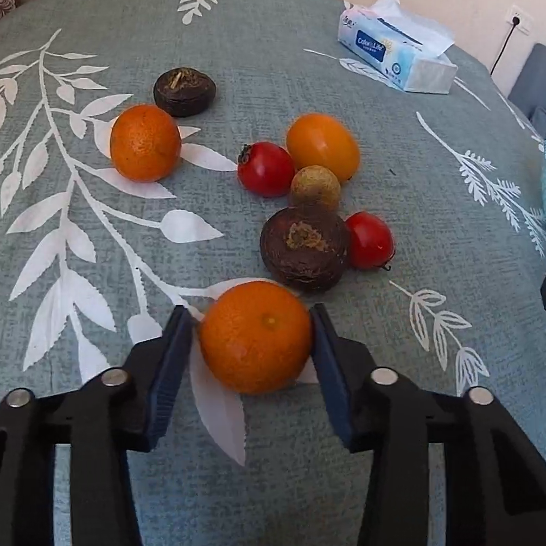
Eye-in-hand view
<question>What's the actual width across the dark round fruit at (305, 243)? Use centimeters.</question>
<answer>3.7cm</answer>
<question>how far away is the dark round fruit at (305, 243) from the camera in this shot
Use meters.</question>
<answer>0.136m</answer>
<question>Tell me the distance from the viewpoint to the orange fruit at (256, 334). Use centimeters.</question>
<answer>9.9cm</answer>
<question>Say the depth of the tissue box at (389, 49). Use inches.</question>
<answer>11.3in</answer>
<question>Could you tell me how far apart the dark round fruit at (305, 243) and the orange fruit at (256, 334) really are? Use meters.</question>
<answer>0.050m</answer>
